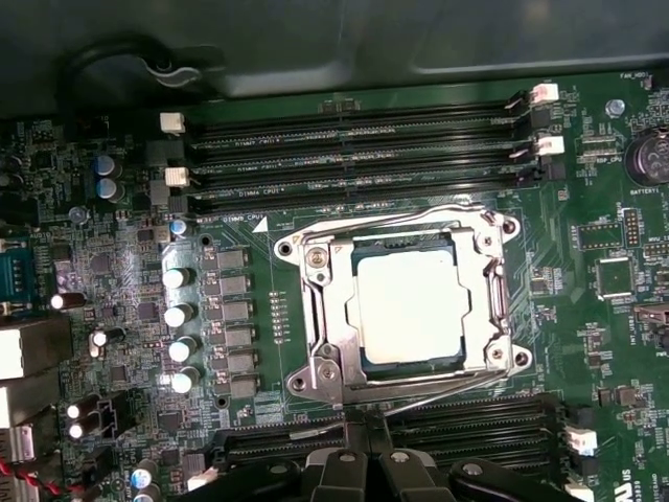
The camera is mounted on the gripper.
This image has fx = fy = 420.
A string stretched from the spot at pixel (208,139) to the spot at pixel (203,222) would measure 1.3 inches.
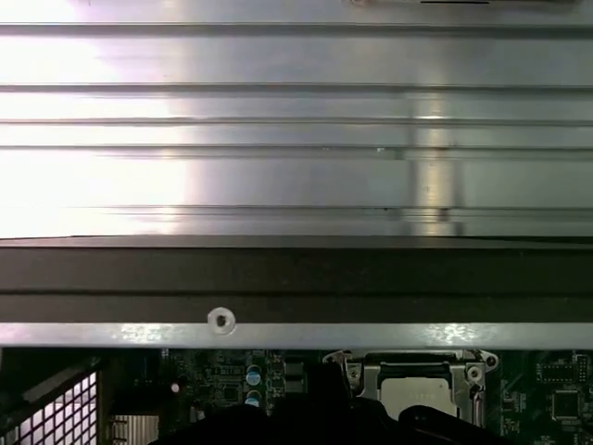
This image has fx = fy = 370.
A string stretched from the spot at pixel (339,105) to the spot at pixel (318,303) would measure 7.9 inches.
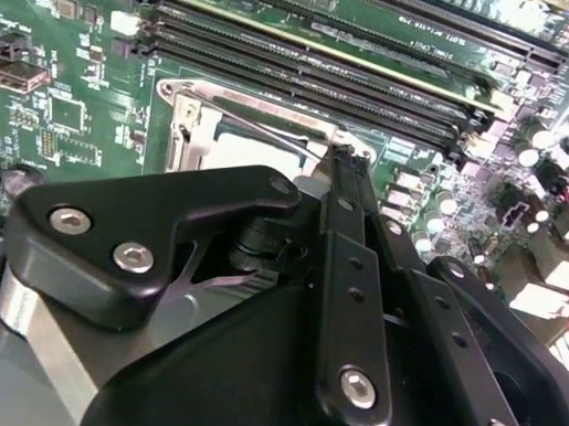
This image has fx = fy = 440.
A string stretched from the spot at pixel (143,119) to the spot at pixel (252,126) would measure 2.1 inches.
